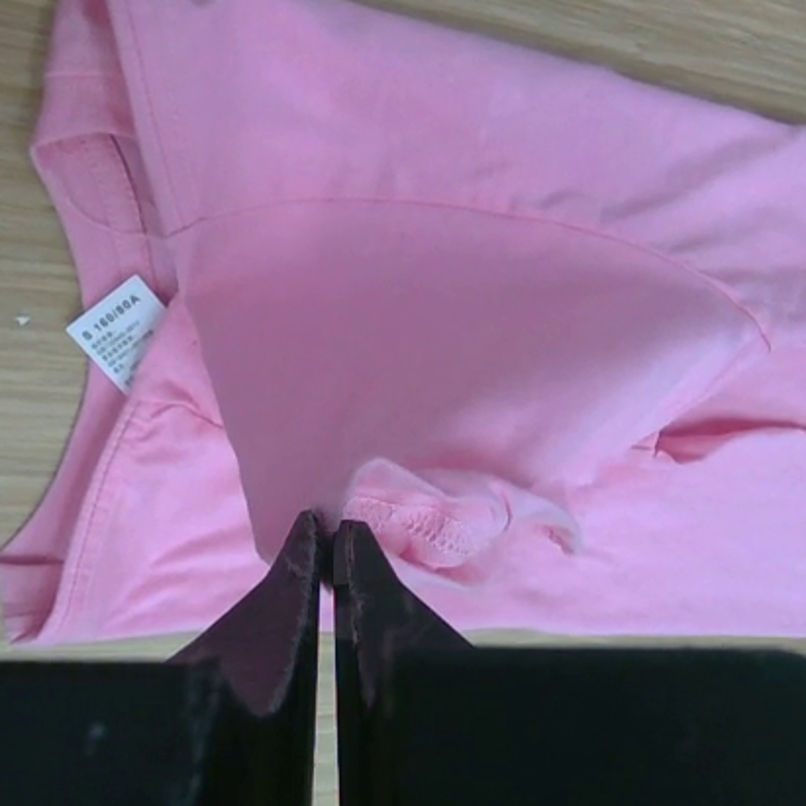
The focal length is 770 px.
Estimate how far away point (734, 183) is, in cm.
29.8
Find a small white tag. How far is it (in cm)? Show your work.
Location: (116, 330)
Edge pixels: (95, 360), (160, 303)
Span in pixels = sqrt((160 - 95)**2 + (360 - 303)**2) = 86 px
Real span ~ 3.0 cm
Distance = focal length * real span / span in pixels = 770 * 3.0 / 86 = 26.9 cm
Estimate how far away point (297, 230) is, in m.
0.26
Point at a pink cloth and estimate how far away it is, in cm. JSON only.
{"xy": [620, 344], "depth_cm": 28.4}
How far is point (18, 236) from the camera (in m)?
0.24
